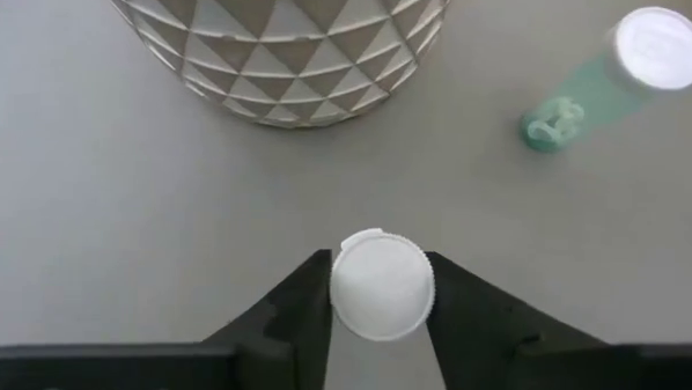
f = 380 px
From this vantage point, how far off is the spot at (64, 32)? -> around 16 cm
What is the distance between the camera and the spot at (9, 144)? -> around 15 cm
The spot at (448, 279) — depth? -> around 8 cm
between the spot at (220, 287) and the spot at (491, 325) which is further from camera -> the spot at (220, 287)
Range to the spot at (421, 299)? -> around 9 cm
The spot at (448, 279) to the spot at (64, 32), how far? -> around 19 cm
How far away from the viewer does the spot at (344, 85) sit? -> around 12 cm
